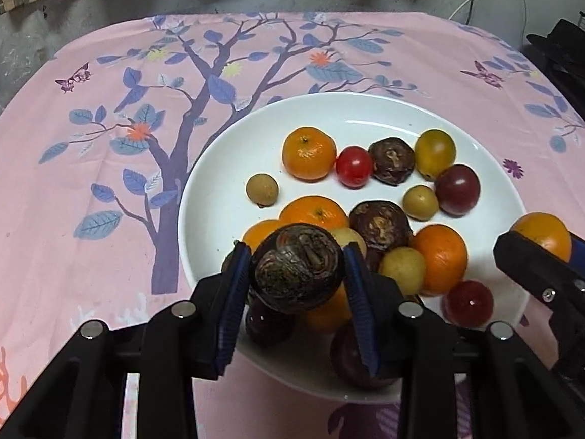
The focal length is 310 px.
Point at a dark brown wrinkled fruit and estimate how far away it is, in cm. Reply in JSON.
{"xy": [298, 270], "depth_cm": 10.7}
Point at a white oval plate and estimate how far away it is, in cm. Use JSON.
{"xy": [210, 197], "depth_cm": 21.7}
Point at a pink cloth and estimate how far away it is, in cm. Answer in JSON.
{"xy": [48, 220], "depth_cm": 21.0}
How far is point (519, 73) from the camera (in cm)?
40.8
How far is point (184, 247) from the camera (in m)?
0.173
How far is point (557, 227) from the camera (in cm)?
10.2
